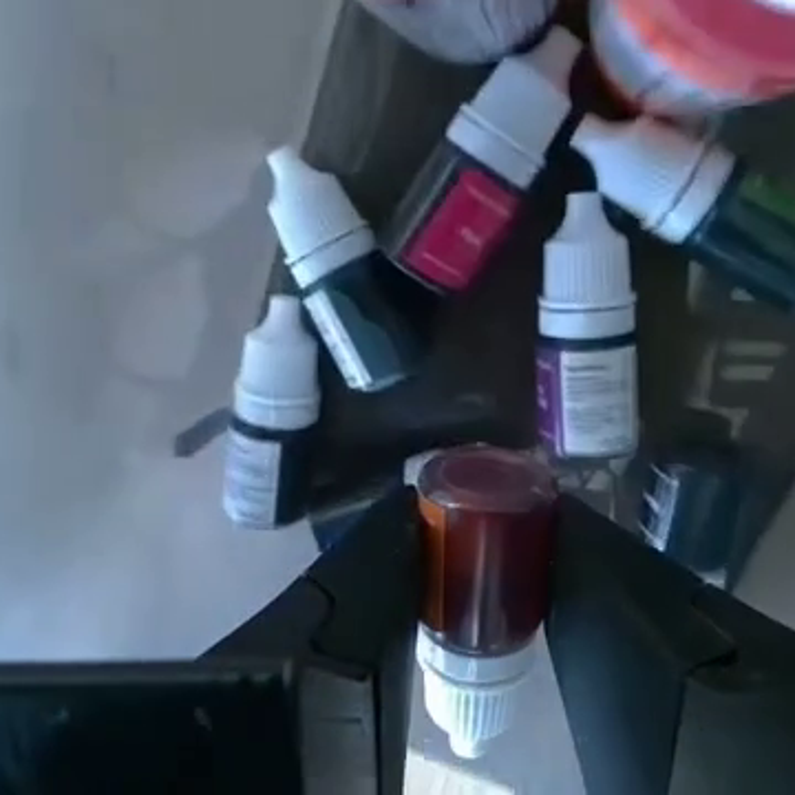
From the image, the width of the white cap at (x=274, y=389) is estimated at 0.6 inches.
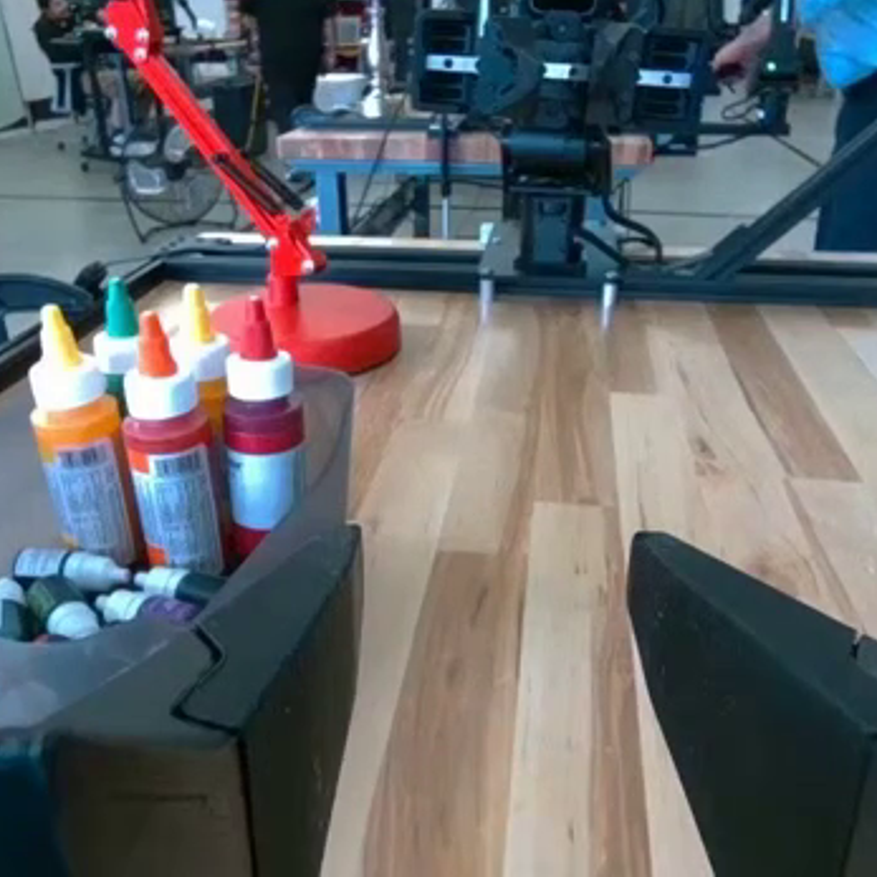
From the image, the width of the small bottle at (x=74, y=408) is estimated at 1.4 inches.
